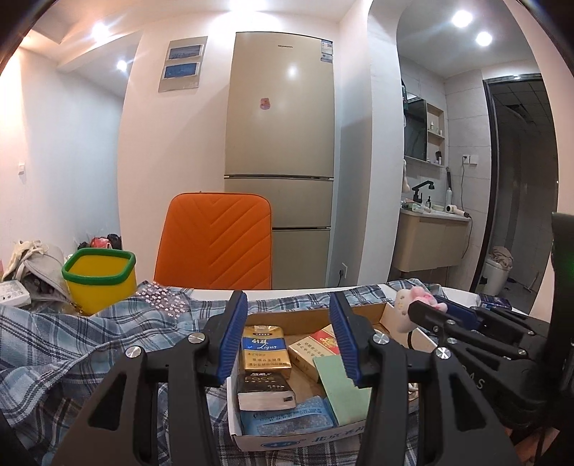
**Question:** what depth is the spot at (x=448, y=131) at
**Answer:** From the viewpoint of this photo, the spot at (x=448, y=131) is 157.3 cm away.

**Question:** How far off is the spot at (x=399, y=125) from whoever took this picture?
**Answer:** In this image, the depth of the spot at (x=399, y=125) is roughly 108.2 cm.

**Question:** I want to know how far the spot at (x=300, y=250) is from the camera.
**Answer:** Looking through the camera, the spot at (x=300, y=250) is about 110.4 cm away.

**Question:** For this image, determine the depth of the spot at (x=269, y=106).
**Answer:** The image puts the spot at (x=269, y=106) at a depth of 89.1 cm.

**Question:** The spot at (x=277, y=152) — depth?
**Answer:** The image puts the spot at (x=277, y=152) at a depth of 95.8 cm.

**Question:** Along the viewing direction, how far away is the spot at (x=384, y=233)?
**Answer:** In this image, the depth of the spot at (x=384, y=233) is roughly 124.6 cm.

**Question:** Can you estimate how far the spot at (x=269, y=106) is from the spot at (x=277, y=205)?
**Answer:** The Euclidean distance from the spot at (x=277, y=205) to the spot at (x=269, y=106) measures 48.3 cm.

